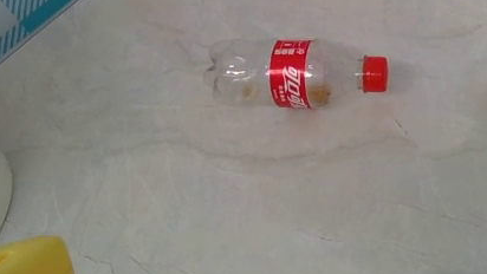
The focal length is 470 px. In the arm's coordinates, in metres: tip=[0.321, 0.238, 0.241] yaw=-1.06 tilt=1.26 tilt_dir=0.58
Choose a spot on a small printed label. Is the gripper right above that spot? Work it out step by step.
Small printed label: at (287, 72)
Going straight down, the gripper lands: below the picture
Error right in the picture ≈ -0.044 m
Error up in the picture ≈ 0.238 m
Picture right, in the arm's axes = (cos(yaw), sin(yaw)) = (cos(-1.06), sin(-1.06)) = (0.489, -0.872)
Picture up, in the arm's axes = (-sin(yaw), cos(yaw)) = (0.872, 0.489)
Move = error right × picture right + error up × picture up = -0.044 × (0.489, -0.872) + 0.238 × (0.872, 0.489) = (0.186, 0.155) m
Target = tip + move = (0.321, 0.238) + (0.186, 0.155) = (0.507, 0.393) m
Length of the move = √(0.186² + 0.155²) = 0.242 m
Lined up (within 0.02 m)? 0.242 ≥ 0.02, so no
